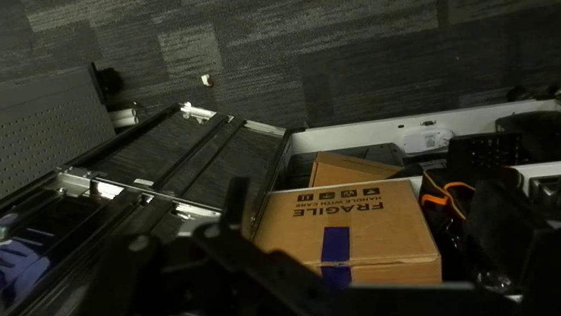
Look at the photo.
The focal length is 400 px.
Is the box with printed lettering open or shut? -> Shut
Roughly how far is pixel (x=338, y=251) from the cardboard box seen at (x=348, y=219) in the actual scene in centimeters? Reply in plain English. -> It comes to 12.3 cm.
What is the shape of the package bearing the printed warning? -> It is a rectangular box with flat sides.
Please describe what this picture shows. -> The picture shows a dim view of a carpeted floor, a dark metal framework, and a light-edged container holding cardboard boxes, one marked "FRAGILE", alongside assorted dark items.
